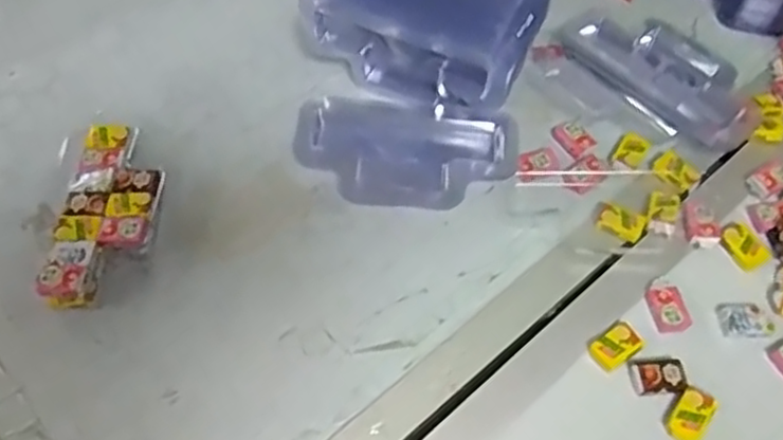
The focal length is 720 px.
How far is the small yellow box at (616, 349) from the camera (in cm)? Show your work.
Edges: (594, 360), (633, 329)
Actual size: about 2.7 cm
Size in pixels = sqrt((633 - 594)^2 + (360 - 329)^2) = 50 px
Depth = focal length * actual size / size in pixels = 720 * 2.7 / 50 = 38.9 cm
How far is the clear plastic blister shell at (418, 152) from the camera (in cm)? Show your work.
Edges: (292, 144), (517, 167)
Actual size: about 14.5 cm
Size in pixels = sqrt((517 - 292)^2 + (167 - 144)^2) = 226 px
Depth = focal length * actual size / size in pixels = 720 * 14.5 / 226 = 46.2 cm
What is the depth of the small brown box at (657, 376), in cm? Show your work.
Edges: (630, 378), (685, 373)
Actual size: about 2.9 cm
Size in pixels = sqrt((685 - 630)^2 + (378 - 373)^2) = 55 px
Depth = focal length * actual size / size in pixels = 720 * 2.9 / 55 = 38.0 cm
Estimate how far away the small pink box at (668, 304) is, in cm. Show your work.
Edges: (656, 280), (676, 332)
Actual size: about 3.1 cm
Size in pixels = sqrt((676 - 656)^2 + (332 - 280)^2) = 56 px
Depth = focal length * actual size / size in pixels = 720 * 3.1 / 56 = 39.9 cm
